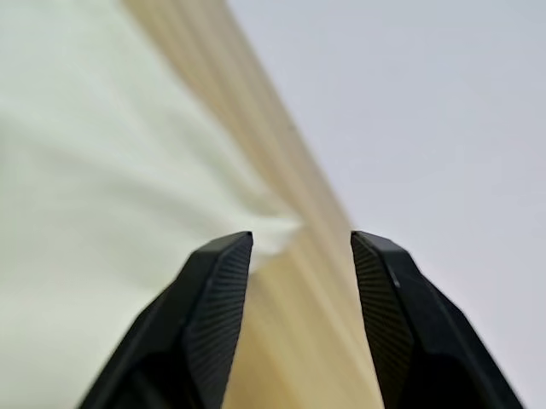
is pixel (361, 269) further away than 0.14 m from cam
No

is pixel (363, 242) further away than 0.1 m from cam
No

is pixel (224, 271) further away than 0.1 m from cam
No

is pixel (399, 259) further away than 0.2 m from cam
No

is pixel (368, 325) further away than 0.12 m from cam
No

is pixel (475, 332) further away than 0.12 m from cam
No

